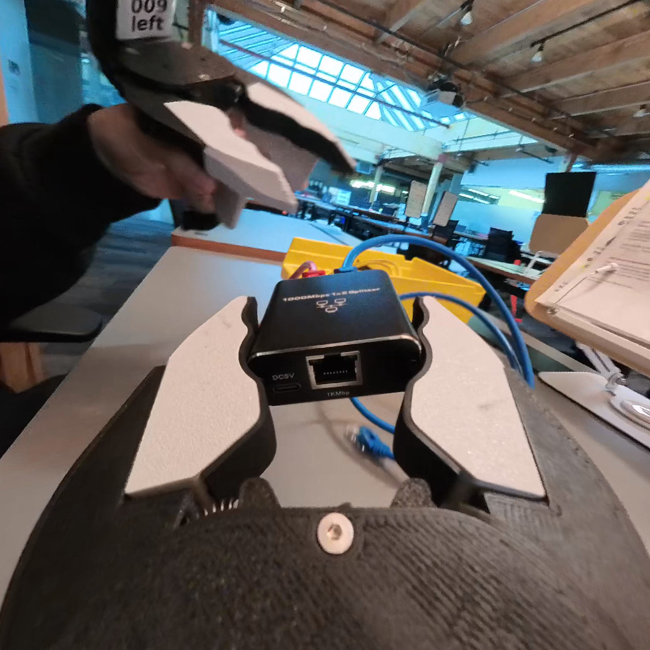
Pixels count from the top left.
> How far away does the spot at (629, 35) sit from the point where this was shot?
347 cm
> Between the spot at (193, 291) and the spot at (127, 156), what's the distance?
29 cm
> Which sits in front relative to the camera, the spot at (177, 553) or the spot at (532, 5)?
The spot at (177, 553)
